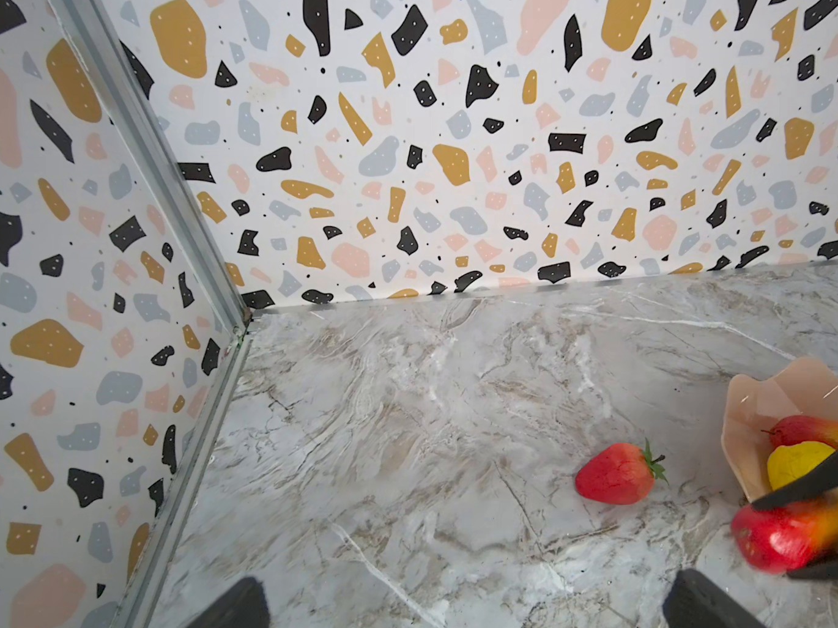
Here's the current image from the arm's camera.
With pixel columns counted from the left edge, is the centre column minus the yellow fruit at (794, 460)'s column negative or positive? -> Negative
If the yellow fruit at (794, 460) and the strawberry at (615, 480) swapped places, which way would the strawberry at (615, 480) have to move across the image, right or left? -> Right
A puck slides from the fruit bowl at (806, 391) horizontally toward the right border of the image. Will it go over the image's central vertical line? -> No
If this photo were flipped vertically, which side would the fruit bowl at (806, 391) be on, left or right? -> Right
